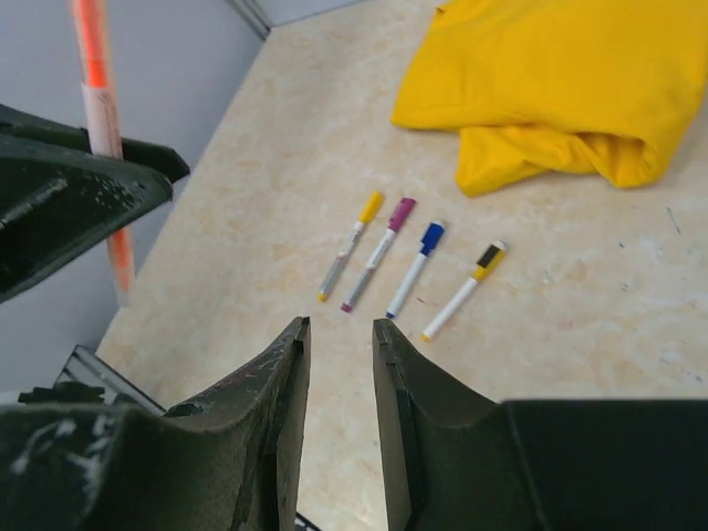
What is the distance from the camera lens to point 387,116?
0.558 metres

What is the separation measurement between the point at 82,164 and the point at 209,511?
0.460 feet

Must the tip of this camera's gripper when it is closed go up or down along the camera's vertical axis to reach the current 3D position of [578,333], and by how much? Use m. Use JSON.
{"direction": "down", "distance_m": 0.029}

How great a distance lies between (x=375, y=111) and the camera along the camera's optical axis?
0.577 meters

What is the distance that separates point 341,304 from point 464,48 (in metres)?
0.304

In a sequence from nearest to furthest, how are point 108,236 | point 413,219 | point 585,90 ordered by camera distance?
point 108,236 → point 585,90 → point 413,219

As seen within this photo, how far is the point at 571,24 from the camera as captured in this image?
37.1cm

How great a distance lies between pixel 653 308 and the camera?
309 millimetres

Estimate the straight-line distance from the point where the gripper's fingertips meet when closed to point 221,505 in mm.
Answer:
94

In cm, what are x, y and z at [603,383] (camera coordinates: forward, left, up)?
(30.6, -17.8, -8.1)

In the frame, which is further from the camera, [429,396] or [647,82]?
[647,82]

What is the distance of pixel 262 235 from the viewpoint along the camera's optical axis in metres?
0.598

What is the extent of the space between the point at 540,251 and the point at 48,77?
0.749 m

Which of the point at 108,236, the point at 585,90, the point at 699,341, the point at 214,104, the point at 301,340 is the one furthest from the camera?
the point at 214,104

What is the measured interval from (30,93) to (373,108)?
0.522m

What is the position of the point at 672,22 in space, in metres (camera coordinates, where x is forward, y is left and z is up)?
(0.323, -0.239, 0.185)

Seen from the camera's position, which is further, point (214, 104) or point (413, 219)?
point (214, 104)

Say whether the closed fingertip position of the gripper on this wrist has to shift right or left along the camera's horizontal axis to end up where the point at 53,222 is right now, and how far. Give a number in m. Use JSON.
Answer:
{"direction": "left", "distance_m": 0.109}

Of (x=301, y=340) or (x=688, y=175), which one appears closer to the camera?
(x=301, y=340)

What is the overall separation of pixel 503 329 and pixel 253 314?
307 millimetres

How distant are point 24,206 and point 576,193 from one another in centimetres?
38.6

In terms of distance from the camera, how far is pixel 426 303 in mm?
413

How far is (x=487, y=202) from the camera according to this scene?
0.422 metres

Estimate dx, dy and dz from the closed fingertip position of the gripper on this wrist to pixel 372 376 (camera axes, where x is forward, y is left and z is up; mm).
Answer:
(262, -21, -82)

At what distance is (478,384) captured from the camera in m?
0.355

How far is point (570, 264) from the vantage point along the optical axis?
0.354 m

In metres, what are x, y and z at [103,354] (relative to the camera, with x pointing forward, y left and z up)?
(0.699, 0.407, -0.139)
